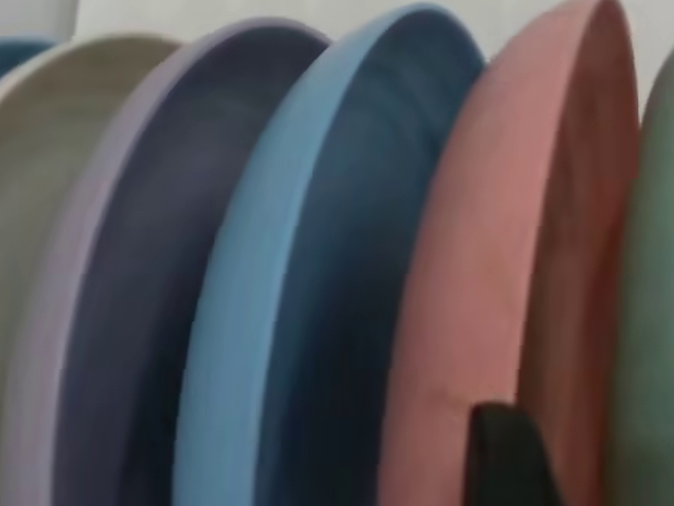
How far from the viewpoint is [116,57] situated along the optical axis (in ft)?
0.762

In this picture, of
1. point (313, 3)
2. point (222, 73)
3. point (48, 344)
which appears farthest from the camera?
point (313, 3)

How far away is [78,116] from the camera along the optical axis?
225mm

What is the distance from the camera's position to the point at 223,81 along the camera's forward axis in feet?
0.734

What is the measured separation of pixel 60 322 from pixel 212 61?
0.271ft

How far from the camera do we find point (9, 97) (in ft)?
0.650

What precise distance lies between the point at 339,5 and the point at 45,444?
27.9 cm

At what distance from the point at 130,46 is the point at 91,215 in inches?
3.42

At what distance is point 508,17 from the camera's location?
1.187 ft

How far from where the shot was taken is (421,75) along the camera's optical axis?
0.794 feet

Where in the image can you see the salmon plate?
(484, 279)

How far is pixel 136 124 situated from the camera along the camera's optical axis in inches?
7.05

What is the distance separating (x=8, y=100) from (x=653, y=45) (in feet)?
0.800

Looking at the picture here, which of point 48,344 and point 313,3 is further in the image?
point 313,3

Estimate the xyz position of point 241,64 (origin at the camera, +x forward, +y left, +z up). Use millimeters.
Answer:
(228, 24, 47)

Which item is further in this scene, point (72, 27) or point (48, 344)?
point (72, 27)

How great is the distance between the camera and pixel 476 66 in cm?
25.0

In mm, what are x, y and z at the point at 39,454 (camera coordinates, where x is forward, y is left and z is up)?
(148, 49, -33)
